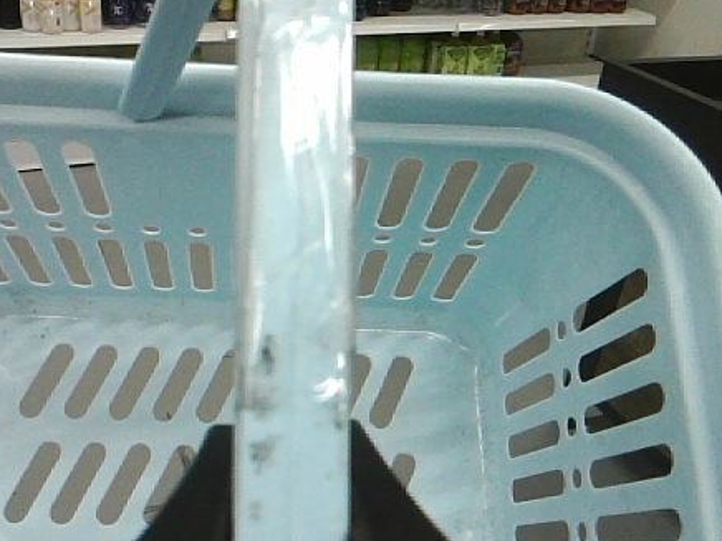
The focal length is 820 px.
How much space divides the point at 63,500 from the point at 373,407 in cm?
12.8

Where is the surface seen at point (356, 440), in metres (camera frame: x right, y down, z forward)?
(-0.001, 0.023, 0.112)

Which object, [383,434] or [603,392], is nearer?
[603,392]

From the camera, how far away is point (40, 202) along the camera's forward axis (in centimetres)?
27.9

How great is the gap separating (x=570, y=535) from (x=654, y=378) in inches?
2.57

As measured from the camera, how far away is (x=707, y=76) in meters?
1.506

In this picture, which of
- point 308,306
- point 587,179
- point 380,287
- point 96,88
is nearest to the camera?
point 308,306

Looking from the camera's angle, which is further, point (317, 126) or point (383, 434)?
point (383, 434)

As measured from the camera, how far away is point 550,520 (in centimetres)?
27.8

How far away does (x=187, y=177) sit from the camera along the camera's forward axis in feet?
0.823

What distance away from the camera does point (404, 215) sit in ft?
0.922

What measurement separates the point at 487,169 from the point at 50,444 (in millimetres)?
200

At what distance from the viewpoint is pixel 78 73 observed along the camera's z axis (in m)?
0.214

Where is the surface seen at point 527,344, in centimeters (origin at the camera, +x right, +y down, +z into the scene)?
(6.3, 2.8, 31.8)

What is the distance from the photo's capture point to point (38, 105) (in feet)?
0.722

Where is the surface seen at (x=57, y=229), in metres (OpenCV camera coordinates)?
(-0.107, -0.015, 0.282)

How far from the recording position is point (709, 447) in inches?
8.37

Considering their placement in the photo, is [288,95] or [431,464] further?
[431,464]

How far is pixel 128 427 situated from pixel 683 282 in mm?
213

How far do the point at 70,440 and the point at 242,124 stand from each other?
10.34 inches

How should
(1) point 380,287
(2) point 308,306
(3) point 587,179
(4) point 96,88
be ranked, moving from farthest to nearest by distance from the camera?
(1) point 380,287 > (3) point 587,179 > (4) point 96,88 > (2) point 308,306

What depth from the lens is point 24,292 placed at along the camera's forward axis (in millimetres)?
320

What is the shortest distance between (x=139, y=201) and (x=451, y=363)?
0.151 meters
